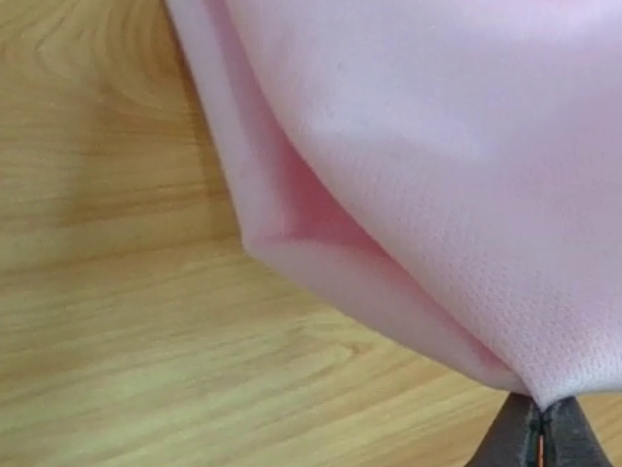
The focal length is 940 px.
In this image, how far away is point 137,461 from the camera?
9.18 inches

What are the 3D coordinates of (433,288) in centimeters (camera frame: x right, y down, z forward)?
(2.1, 0.9, 15.9)

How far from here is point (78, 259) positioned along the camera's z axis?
0.230 m

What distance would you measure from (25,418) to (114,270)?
0.123 feet

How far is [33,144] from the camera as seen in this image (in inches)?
8.95

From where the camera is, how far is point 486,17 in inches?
10.18

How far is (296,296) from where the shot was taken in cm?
25.3

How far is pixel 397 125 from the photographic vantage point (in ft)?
0.675

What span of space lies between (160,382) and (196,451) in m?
0.020

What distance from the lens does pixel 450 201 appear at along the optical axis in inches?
6.85

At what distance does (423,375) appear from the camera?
27.0 cm

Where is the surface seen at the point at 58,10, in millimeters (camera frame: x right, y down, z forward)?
(-54, -49, 231)

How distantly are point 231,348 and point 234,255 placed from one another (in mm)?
23

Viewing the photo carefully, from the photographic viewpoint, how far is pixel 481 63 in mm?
240

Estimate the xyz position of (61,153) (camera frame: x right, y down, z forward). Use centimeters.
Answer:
(-5.3, -1.8, 22.9)
